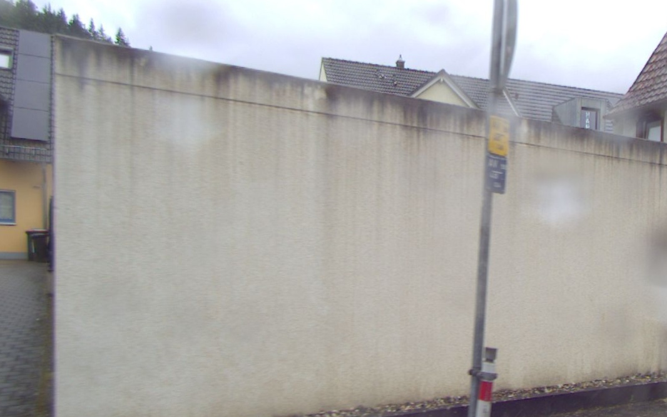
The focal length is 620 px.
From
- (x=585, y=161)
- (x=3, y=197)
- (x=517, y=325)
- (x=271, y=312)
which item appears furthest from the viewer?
(x=3, y=197)

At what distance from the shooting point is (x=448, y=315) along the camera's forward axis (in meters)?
5.18

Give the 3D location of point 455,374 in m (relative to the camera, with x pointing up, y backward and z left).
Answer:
(-1.38, -5.18, -1.05)

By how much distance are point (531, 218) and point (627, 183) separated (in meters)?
1.35

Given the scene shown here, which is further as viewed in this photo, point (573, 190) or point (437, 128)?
point (573, 190)

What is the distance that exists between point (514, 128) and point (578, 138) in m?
0.79

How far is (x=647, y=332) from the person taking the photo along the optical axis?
614 cm

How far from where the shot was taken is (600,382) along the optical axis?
5.83 metres

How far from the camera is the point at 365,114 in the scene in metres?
5.01

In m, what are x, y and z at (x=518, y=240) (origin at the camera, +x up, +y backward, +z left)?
(-0.27, -5.55, -1.72)

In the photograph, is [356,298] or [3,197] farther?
[3,197]

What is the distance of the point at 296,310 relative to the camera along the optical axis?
4.68m

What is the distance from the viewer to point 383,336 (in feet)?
16.3

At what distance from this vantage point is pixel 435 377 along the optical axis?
513cm

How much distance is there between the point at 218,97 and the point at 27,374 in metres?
3.81

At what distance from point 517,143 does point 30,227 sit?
21.4 m

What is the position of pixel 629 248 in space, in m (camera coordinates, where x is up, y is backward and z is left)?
(-0.39, -6.08, -3.10)

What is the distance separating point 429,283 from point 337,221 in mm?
965

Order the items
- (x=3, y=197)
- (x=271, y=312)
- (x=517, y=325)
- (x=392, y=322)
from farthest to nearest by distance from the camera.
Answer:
(x=3, y=197), (x=517, y=325), (x=392, y=322), (x=271, y=312)

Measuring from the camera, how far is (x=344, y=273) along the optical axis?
488 cm

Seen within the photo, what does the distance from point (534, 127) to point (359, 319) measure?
2.43 m

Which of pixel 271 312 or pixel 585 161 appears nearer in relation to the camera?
pixel 271 312

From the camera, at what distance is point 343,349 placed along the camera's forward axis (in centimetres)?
482
